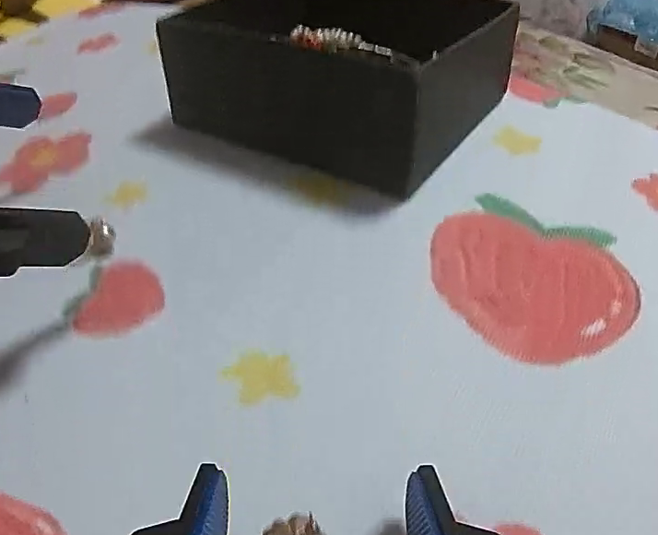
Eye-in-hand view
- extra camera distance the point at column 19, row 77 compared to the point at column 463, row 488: 21.3 centimeters
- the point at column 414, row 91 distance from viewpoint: 18.8 centimeters
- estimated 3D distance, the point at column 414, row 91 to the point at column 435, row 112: 2.4 centimeters
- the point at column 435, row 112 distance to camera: 21.0 centimeters
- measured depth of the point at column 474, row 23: 27.6 centimeters
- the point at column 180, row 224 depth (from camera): 21.3 centimeters
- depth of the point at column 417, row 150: 20.9 centimeters
